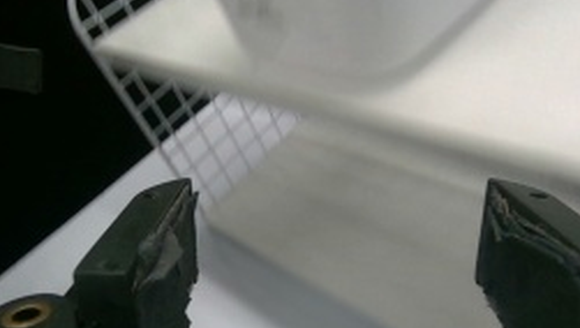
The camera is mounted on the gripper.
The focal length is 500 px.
the point at 472,197 camera distance - 38.4cm
the point at 227,183 z distance from camera - 51.9cm
the point at 82,225 range from camera - 56.2cm
camera range to the point at 253,172 - 50.9cm
